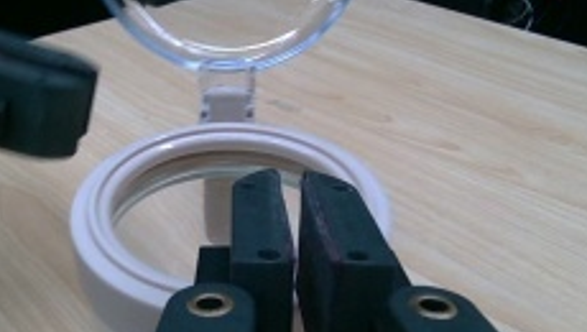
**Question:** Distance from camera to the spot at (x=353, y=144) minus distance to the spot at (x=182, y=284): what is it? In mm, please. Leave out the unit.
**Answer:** 240

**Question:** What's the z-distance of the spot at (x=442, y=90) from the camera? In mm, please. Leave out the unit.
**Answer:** 415

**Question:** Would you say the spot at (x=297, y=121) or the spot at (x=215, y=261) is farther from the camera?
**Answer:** spot at (x=297, y=121)

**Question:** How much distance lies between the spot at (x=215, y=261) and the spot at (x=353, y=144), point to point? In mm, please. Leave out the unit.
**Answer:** 260

